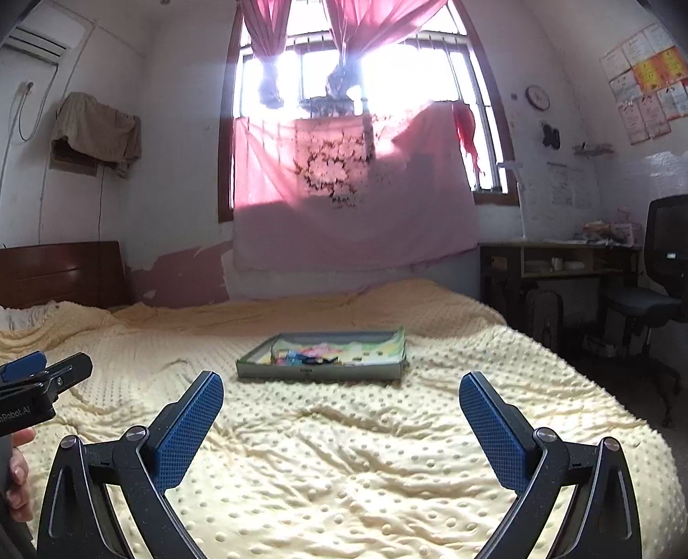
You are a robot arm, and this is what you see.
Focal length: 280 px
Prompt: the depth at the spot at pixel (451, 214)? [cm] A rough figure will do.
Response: 139 centimeters.

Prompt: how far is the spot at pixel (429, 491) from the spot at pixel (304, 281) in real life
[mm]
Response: 1343 millimeters.

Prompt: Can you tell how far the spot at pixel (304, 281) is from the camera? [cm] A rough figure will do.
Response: 151 centimeters.

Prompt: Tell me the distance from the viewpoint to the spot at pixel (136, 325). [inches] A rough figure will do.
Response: 47 inches.

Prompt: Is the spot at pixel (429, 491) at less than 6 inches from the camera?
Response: No.

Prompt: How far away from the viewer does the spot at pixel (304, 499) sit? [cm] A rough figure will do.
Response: 21 centimeters.

